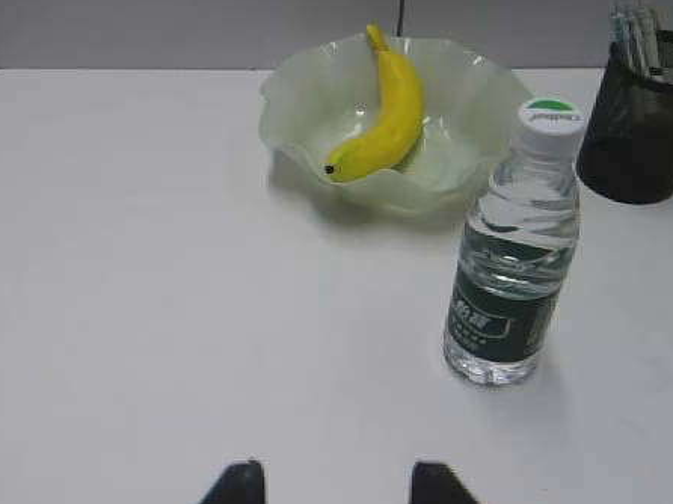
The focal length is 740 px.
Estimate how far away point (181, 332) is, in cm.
47.9
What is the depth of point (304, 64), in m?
0.61
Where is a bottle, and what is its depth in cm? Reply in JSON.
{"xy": [513, 270], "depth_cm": 38.4}
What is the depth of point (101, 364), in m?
0.46
